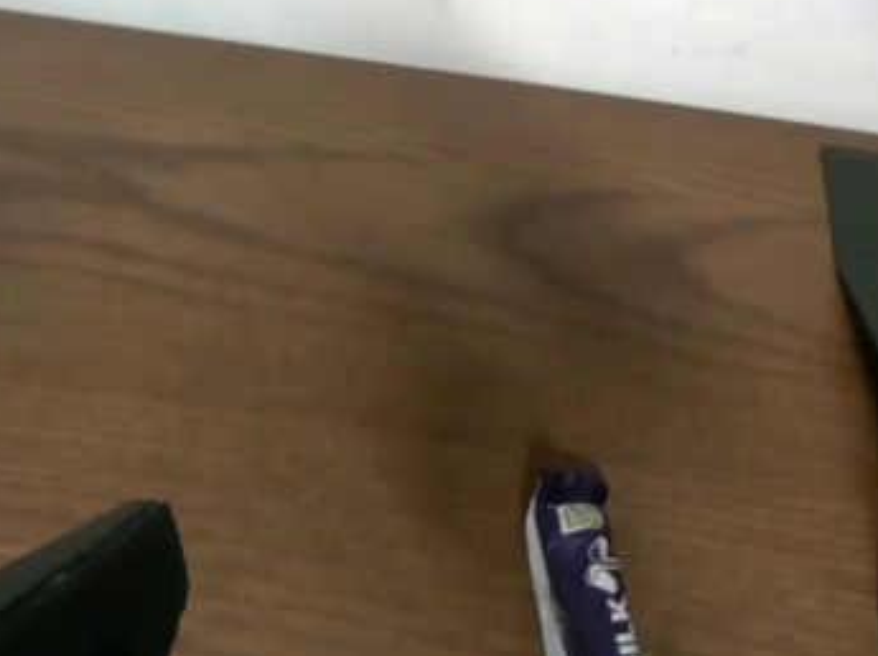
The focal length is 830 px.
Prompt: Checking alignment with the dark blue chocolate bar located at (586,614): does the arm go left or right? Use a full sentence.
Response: Horizontally, the dark blue chocolate bar located at (586,614) is offset from the gripper to the right.

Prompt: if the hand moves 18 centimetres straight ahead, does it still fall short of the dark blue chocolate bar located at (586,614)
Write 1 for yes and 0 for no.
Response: 0

